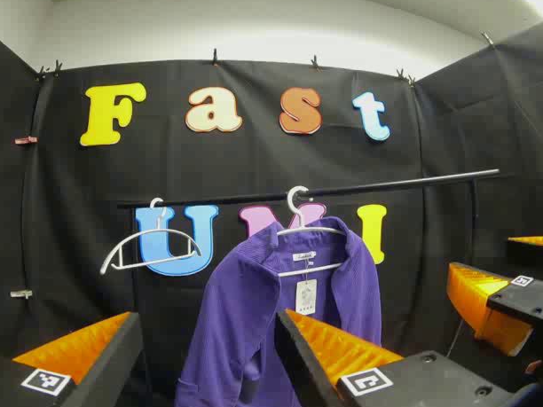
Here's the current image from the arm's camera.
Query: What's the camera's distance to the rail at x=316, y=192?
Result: 58.4cm.
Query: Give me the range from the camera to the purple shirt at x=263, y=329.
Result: 50.4cm.
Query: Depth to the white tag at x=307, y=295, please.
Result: 60.4cm.
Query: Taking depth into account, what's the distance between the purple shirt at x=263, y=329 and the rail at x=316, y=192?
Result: 32.6cm.
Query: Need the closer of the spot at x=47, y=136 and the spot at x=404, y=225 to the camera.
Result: The spot at x=47, y=136.
